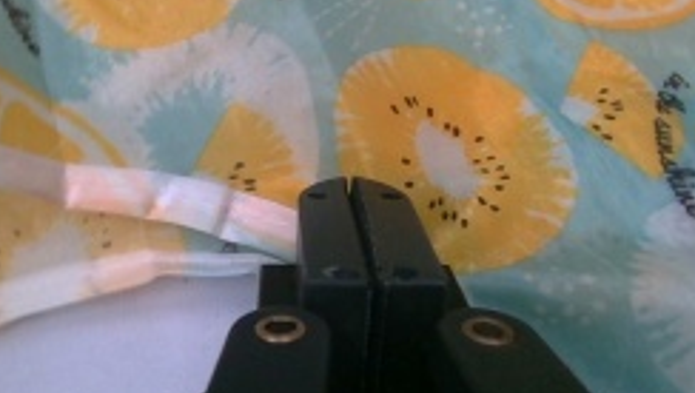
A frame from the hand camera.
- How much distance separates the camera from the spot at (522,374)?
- Around 6.5cm.
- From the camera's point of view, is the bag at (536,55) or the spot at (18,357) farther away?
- The bag at (536,55).
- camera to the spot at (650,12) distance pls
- Around 13.4cm.
